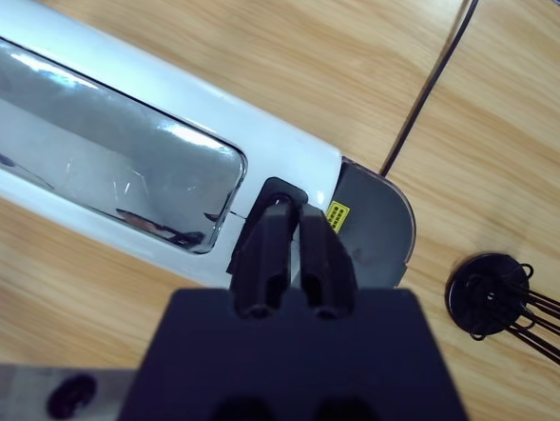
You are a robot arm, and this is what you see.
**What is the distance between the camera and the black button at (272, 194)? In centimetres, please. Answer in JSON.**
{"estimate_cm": 11.9}

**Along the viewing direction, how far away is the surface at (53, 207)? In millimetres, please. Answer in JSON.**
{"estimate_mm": 130}

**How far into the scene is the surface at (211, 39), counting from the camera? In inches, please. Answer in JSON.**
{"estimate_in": 12.8}

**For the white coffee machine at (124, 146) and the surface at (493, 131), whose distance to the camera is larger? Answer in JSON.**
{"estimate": "surface at (493, 131)"}

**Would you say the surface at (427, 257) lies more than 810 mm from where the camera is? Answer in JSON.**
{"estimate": false}

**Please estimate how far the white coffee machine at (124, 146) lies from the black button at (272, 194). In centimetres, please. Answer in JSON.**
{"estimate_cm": 6.5}

